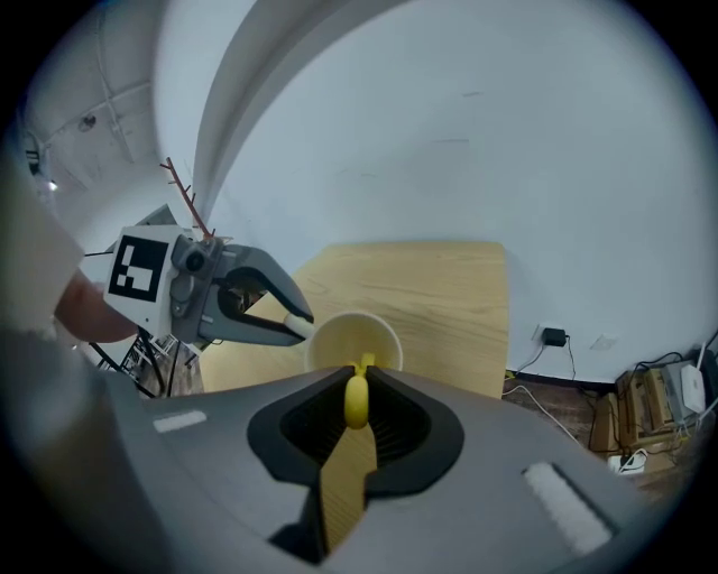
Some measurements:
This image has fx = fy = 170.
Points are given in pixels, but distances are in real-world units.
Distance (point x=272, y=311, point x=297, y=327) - 32.1 cm
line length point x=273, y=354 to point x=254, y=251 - 22.4 cm
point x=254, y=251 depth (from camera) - 14.6 cm
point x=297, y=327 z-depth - 14.3 cm
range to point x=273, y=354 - 28.4 cm
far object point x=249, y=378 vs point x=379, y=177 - point x=379, y=177
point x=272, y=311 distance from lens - 40.9 cm
